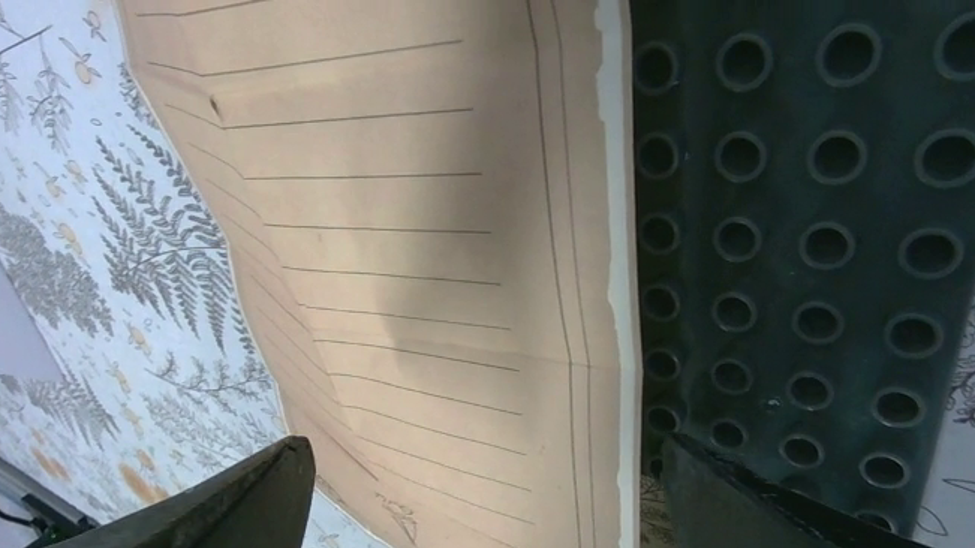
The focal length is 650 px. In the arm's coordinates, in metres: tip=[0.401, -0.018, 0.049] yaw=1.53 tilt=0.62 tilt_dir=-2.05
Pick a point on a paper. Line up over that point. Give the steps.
Paper: at (397, 131)
Going straight down, the gripper lands at: (515, 415)
Gap right in the picture ≈ -0.026 m
Gap up in the picture ≈ 0.065 m
Picture right, in the arm's axes = (cos(yaw), sin(yaw)) = (cos(1.53), sin(1.53)) = (0.041, 0.999)
Picture up, in the arm's axes = (-sin(yaw), cos(yaw)) = (-0.999, 0.041)
Move = gap right · picture right + gap up · picture up = -0.026 · (0.041, 0.999) + 0.065 · (-0.999, 0.041) = (-0.066, -0.023) m
New position = tip + move = (0.401, -0.018) + (-0.066, -0.023) = (0.335, -0.041) m
Length of the move = √((-0.066)² + (-0.023)²) = 0.070 m
Lined up already (within 0.02 m)? 0.070 ≥ 0.02, so no
